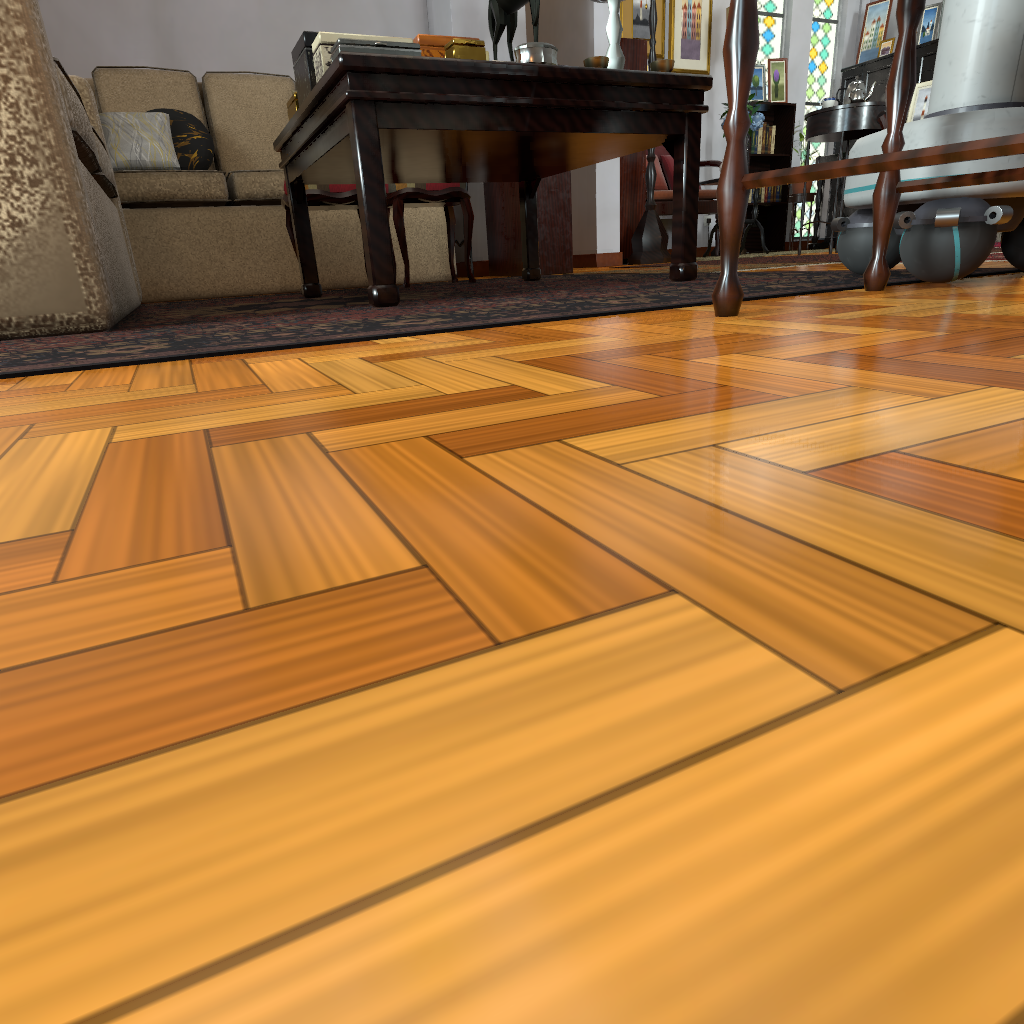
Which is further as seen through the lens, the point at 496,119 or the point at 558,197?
the point at 558,197

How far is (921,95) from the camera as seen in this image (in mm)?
3250

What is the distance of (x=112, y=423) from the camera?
0.42 meters

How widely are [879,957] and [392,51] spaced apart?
1.55 meters

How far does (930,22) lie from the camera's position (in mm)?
5332

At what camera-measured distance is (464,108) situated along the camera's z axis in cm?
133.1

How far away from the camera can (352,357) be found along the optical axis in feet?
2.18

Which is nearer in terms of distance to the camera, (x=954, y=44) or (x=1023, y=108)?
(x=1023, y=108)

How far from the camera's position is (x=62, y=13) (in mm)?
2891

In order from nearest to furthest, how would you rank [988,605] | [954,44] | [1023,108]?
[988,605] < [1023,108] < [954,44]

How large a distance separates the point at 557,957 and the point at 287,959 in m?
0.03

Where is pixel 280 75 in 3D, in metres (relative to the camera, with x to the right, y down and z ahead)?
(-1.082, -2.040, 3.121)

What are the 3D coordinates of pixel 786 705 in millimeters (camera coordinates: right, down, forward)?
(52, 37, 126)

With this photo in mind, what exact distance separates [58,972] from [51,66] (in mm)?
1388

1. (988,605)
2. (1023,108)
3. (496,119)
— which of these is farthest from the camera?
(496,119)

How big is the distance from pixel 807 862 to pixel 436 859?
0.174 ft

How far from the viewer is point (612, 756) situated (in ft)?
0.38

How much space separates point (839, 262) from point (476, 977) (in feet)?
9.31

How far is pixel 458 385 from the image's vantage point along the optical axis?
0.48m

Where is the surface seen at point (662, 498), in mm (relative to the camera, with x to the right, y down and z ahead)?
(53, -5, 235)

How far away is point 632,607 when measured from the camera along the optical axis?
0.17 metres

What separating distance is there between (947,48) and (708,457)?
1340mm

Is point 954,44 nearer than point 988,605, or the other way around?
point 988,605
